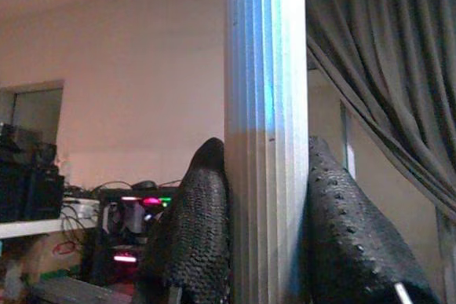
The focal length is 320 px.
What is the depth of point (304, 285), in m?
0.071
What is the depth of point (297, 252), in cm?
7.0
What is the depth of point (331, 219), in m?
0.062
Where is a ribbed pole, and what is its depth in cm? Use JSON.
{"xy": [267, 108], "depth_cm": 7.3}
